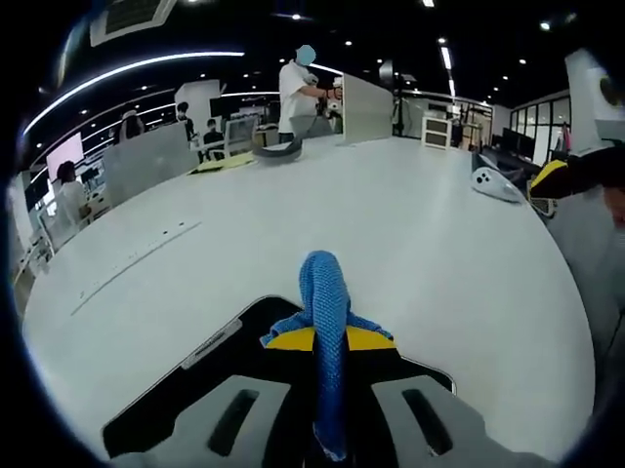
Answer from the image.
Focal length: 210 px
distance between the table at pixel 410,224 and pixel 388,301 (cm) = 14
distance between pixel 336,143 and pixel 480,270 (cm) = 95
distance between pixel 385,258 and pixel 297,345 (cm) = 14
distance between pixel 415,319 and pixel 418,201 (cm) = 24
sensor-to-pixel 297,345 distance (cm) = 8
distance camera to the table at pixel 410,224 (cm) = 26
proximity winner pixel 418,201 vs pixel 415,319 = pixel 415,319
